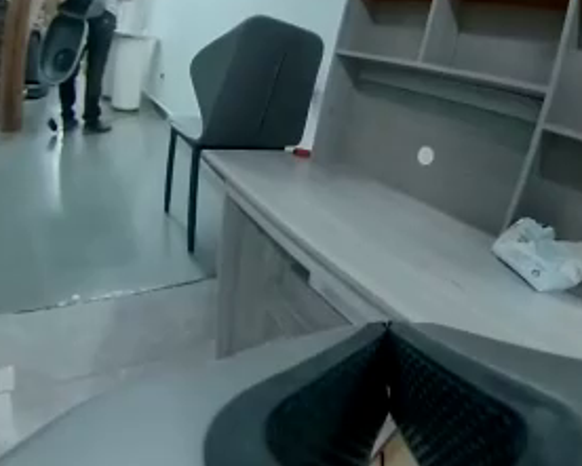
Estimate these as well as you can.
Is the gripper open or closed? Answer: Closed, with the tips together
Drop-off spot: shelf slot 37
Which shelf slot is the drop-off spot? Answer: The drop-off spot is shelf slot 37.
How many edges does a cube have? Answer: Twelve edges
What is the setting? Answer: It looks like an indoor room with a desk, shelves and chairs.
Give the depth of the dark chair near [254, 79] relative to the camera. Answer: around 875mm
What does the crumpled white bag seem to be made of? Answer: Thin plastic
